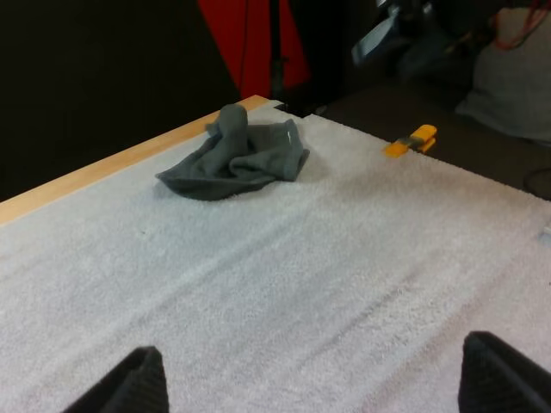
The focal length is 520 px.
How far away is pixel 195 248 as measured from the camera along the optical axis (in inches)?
22.69

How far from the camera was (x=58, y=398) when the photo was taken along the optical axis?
431 millimetres

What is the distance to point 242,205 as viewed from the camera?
0.647 m

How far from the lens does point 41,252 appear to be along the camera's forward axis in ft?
1.898

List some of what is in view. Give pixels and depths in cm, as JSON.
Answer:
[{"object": "orange clamp", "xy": [412, 141], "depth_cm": 78.5}, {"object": "crumpled towel", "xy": [237, 159], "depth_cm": 74.7}]

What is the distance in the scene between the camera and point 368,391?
1.408 feet

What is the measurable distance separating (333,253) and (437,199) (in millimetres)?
173

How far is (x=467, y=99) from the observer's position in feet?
3.928

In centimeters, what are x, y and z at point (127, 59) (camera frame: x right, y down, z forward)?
(-25.6, -25.2, 85.2)

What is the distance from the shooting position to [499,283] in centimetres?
52.8

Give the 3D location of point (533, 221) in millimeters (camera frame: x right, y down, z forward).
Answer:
(285, 7, 610)

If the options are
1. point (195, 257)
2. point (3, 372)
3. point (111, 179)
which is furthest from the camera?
point (111, 179)

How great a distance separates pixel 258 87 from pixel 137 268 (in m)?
0.627

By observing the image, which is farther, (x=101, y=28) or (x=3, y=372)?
(x=101, y=28)

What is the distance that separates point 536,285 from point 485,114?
72.2cm

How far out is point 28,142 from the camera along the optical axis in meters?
0.816

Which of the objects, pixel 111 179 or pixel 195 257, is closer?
pixel 195 257

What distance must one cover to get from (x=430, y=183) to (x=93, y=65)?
0.540 metres
